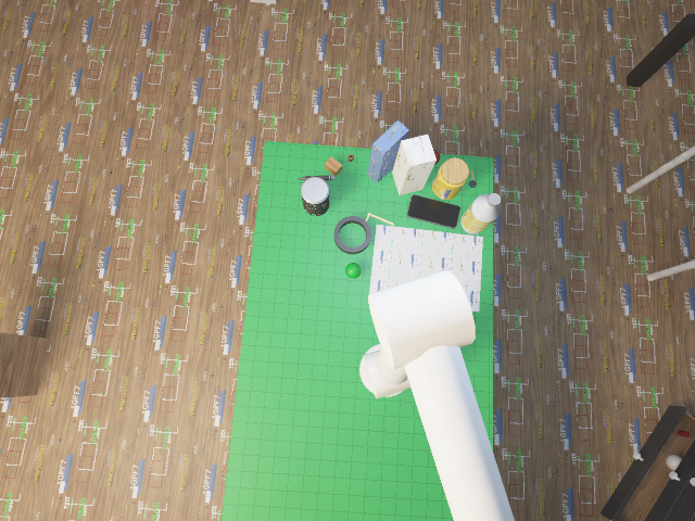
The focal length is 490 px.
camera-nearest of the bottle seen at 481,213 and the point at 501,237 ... The bottle seen at 481,213
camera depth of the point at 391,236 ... 1.4 m
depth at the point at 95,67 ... 2.2 m
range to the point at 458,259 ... 1.3 m
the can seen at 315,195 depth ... 1.3 m
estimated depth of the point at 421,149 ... 1.2 m
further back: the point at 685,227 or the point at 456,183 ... The point at 685,227
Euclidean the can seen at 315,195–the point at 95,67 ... 1.5 m
